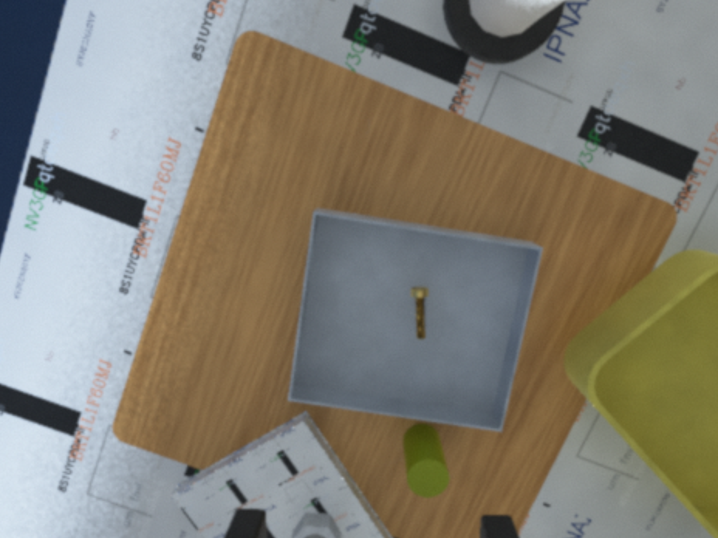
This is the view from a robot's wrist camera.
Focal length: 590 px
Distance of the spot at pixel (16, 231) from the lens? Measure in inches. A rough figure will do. 20 inches.
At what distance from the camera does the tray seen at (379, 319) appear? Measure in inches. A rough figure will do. 20 inches.
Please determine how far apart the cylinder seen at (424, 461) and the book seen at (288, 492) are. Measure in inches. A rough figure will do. 5 inches.
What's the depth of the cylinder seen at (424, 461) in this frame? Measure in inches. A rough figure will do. 18 inches.
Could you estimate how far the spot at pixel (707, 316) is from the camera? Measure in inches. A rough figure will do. 20 inches.
